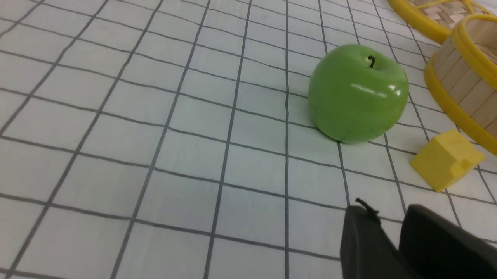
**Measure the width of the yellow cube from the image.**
4.8 cm

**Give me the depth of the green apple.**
26.3 cm

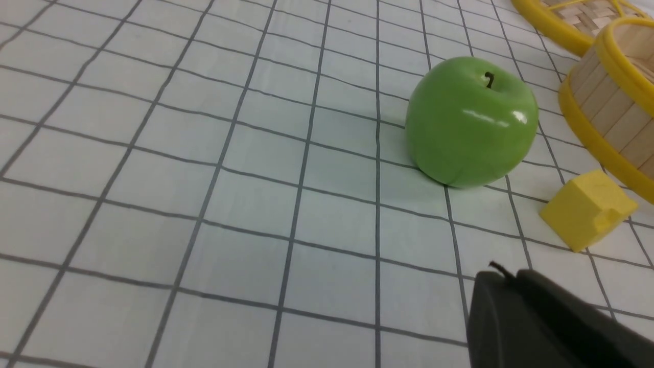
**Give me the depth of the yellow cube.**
28.6 cm

